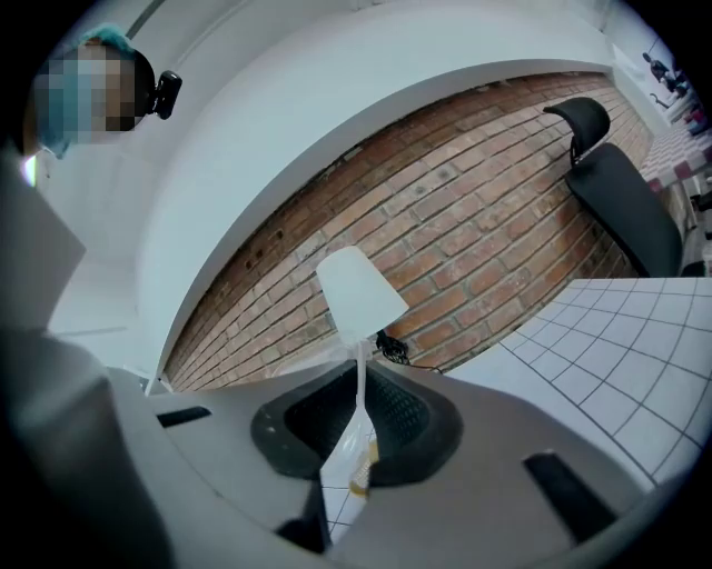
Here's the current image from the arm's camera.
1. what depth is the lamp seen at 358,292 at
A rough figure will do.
roughly 312 millimetres
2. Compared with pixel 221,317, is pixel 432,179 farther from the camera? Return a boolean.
false
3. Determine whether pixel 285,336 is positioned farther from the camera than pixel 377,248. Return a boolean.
true
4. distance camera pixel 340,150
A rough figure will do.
roughly 432 millimetres
